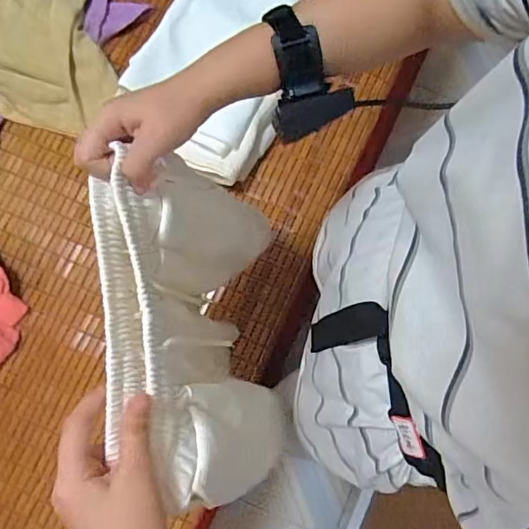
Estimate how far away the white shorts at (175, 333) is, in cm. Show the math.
Endpoints: (171, 155), (194, 509)
Real size ≈ 32.8 cm
Apparent size = √((194 − 171)² + (509 − 155)²) = 355 px
Focal length ≈ 520 px
Depth = focal length × real size / apparent size = 520 × 32.8 / 355 = 48.0 cm
